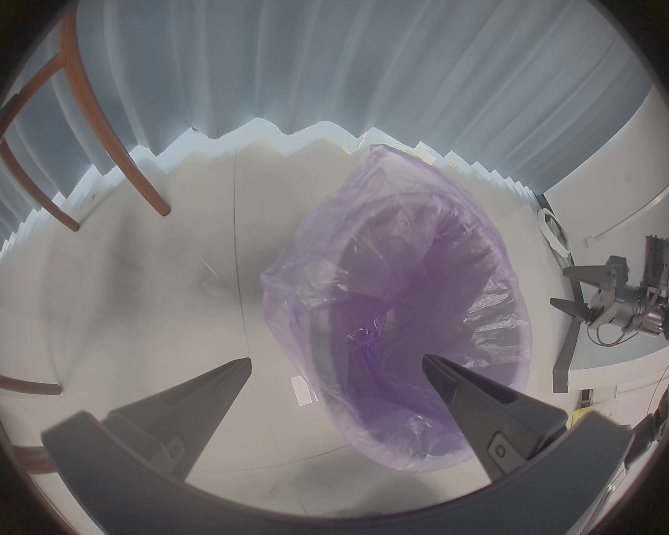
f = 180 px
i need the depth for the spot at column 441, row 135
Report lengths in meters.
0.560 m, roughly.
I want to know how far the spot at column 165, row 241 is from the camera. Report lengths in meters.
Roughly 0.296 m.
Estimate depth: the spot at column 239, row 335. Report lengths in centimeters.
Approximately 28.6 cm.
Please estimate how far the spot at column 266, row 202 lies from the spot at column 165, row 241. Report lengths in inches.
It comes to 9.4 in.
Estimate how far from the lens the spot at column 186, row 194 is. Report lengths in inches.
Approximately 13.4 in.
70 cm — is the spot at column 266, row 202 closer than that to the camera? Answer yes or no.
Yes
